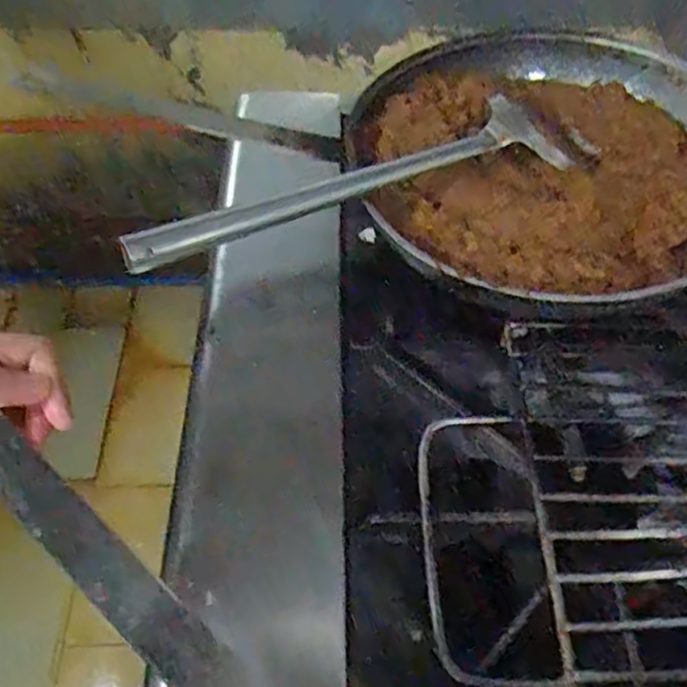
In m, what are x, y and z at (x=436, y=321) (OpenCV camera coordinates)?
(0.067, -0.016, 0.463)

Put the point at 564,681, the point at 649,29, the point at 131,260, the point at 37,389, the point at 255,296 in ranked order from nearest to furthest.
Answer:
1. the point at 37,389
2. the point at 564,681
3. the point at 131,260
4. the point at 255,296
5. the point at 649,29

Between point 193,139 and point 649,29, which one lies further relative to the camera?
point 649,29

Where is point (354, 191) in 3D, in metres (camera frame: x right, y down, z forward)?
(0.008, -0.106, 0.447)

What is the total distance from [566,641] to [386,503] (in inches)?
4.92

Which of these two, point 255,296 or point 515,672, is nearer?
point 515,672

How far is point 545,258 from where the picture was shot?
43.9 centimetres

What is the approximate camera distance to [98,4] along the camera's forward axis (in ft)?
0.956

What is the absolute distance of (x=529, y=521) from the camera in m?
0.379

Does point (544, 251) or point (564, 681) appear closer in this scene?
point (564, 681)

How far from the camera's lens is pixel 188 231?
401 mm

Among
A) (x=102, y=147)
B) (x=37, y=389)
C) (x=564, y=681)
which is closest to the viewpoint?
(x=37, y=389)

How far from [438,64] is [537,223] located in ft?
0.593

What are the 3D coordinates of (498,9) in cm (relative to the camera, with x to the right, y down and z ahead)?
(12.9, -27.7, 53.4)

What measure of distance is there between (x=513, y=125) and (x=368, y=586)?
35.4cm

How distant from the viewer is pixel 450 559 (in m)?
0.376

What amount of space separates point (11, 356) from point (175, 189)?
26.2 cm

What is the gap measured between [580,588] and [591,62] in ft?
1.479

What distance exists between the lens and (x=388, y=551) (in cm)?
38.5

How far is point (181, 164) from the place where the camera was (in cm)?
48.4

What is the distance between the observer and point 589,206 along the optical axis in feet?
1.535

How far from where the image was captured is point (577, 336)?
450 mm

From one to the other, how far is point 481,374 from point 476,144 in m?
0.173
